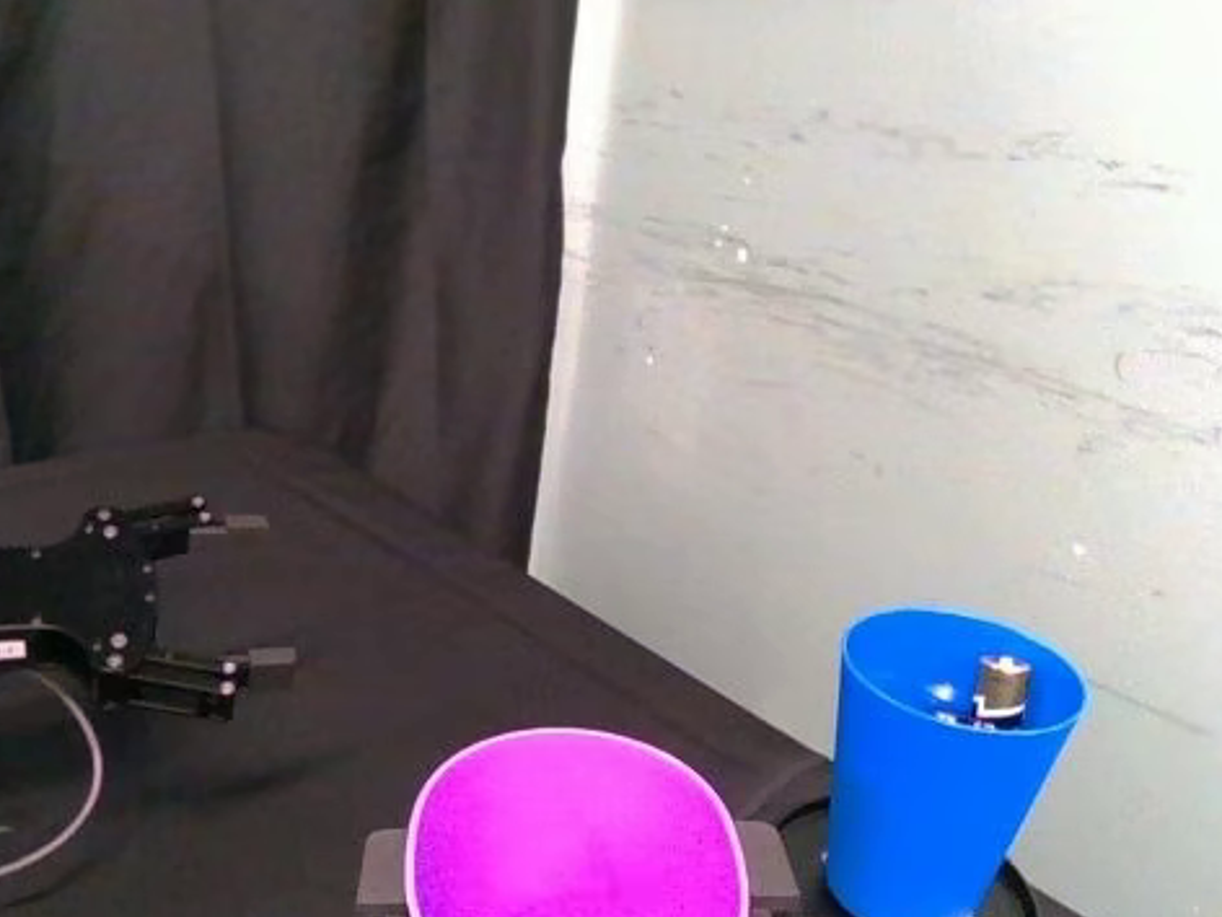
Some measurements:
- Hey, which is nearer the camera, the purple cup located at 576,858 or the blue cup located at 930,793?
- The purple cup
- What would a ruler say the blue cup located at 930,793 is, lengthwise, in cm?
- About 9.4 centimetres
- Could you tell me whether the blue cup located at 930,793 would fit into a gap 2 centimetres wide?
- Nope
